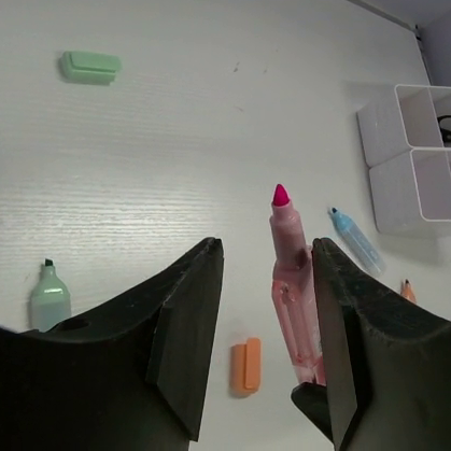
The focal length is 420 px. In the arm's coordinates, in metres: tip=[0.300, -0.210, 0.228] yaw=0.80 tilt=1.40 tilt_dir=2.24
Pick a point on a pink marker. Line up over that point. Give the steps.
Pink marker: pixel (293, 272)
Spot straight below the gripper: (266, 244)
Error right in the picture ~ 0.006 m
Error up in the picture ~ -0.011 m
Picture right, in the arm's axes = (cos(yaw), sin(yaw)) = (cos(0.80), sin(0.80)) = (0.697, 0.717)
Picture up, in the arm's axes = (-sin(yaw), cos(yaw)) = (-0.717, 0.697)
Move = error right * picture right + error up * picture up = 0.006 * (0.697, 0.717) + (-0.011) * (-0.717, 0.697) = (0.012, -0.003) m
Target = tip + move = (0.300, -0.210) + (0.012, -0.003) = (0.312, -0.213) m
Distance to move = sqrt(0.012**2 + (-0.003)**2) = 0.012 m
Already lined up (within 0.02 m)? 0.012 < 0.02, so yes
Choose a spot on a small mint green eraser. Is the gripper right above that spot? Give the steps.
Small mint green eraser: pixel (82, 68)
Spot straight below the gripper: (266, 244)
Error right in the picture ~ -0.052 m
Error up in the picture ~ 0.197 m
Picture right, in the arm's axes = (cos(yaw), sin(yaw)) = (cos(0.80), sin(0.80)) = (0.697, 0.717)
Picture up, in the arm's axes = (-sin(yaw), cos(yaw)) = (-0.717, 0.697)
Move = error right * picture right + error up * picture up = -0.052 * (0.697, 0.717) + 0.197 * (-0.717, 0.697) = (-0.177, 0.100) m
Target = tip + move = (0.300, -0.210) + (-0.177, 0.100) = (0.123, -0.110) m
Distance to move = sqrt((-0.177)**2 + 0.100**2) = 0.203 m
Lined up (within 0.02 m)? 0.203 >= 0.02, so no
